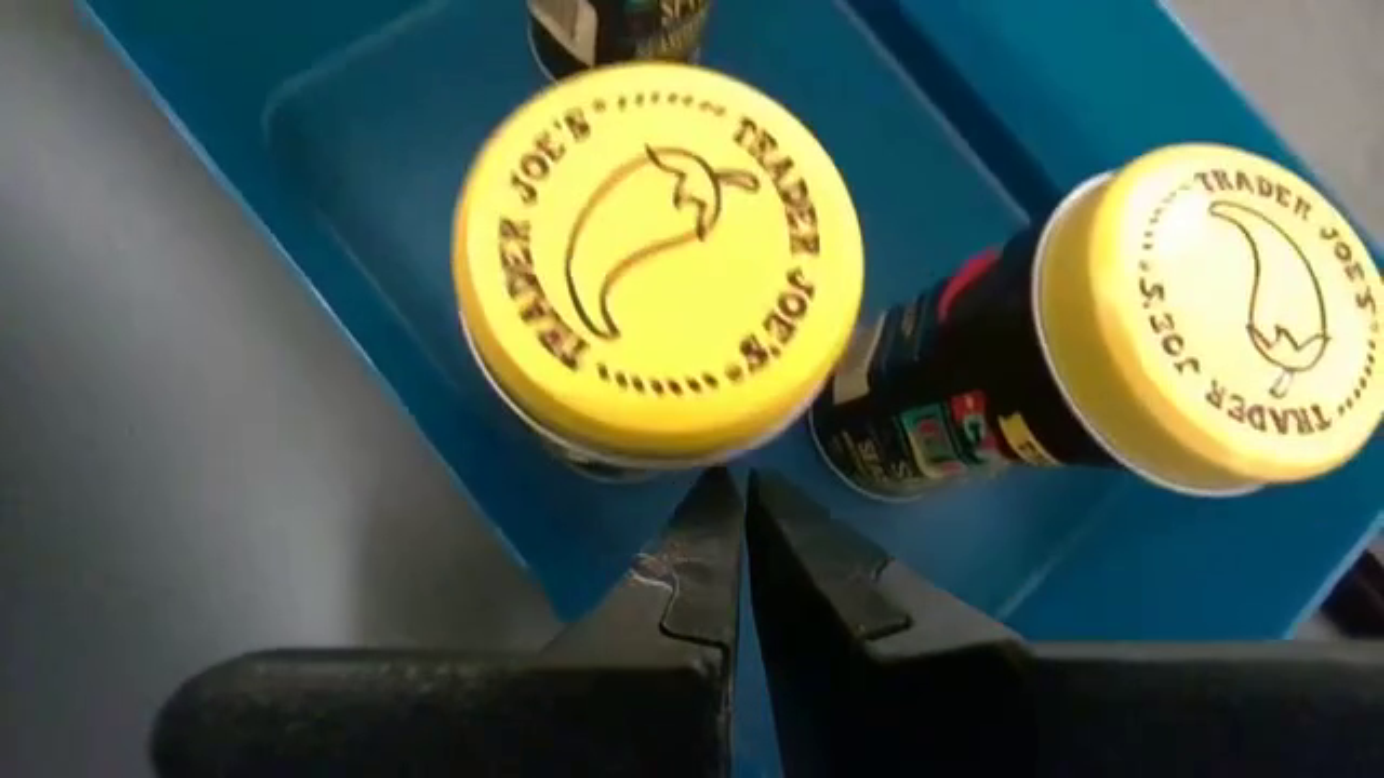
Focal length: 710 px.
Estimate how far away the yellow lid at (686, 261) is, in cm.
8.2
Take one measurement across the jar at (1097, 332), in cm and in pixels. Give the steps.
Physical size ~ 4.1 cm
Edge pixels: (1096, 178), (1098, 466)
Size in the image = sqrt((1098 - 1096)**2 + (466 - 178)**2) = 288 px
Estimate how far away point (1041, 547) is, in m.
0.198
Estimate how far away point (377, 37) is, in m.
0.195
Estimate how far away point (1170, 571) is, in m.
0.163
